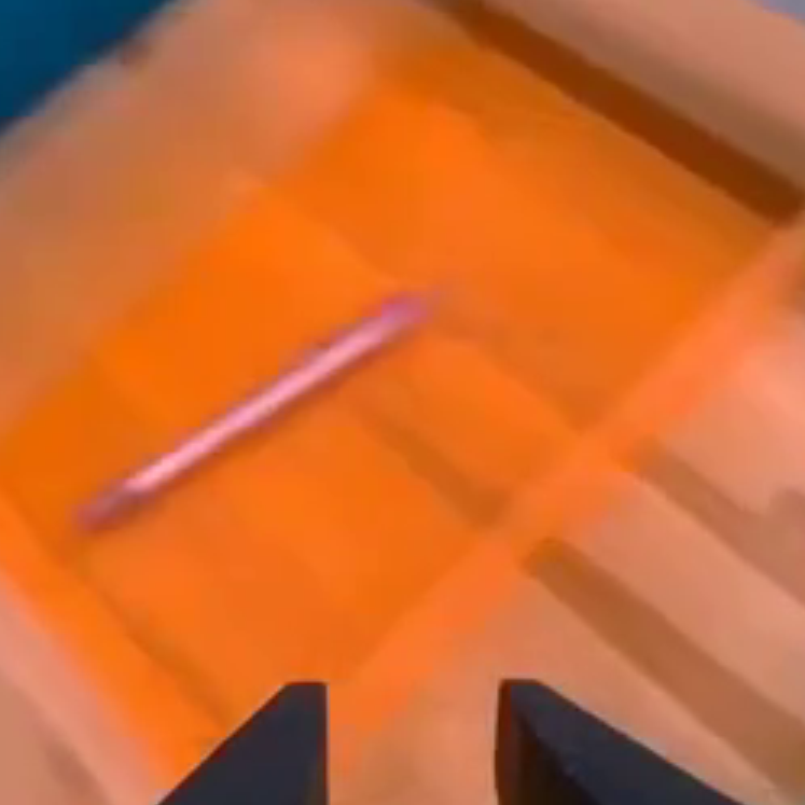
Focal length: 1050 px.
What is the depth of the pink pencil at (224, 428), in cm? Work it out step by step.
True size: about 13.6 cm
Edges: (80, 523), (426, 297)
Size in pixels = sqrt((426 - 80)^2 + (523 - 297)^2) = 413 px
Distance from the camera = focal length * true size / size in pixels = 1050 * 13.6 / 413 = 34.6 cm
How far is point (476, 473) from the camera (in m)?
0.324
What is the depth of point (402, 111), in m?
0.377
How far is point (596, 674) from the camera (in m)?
0.296
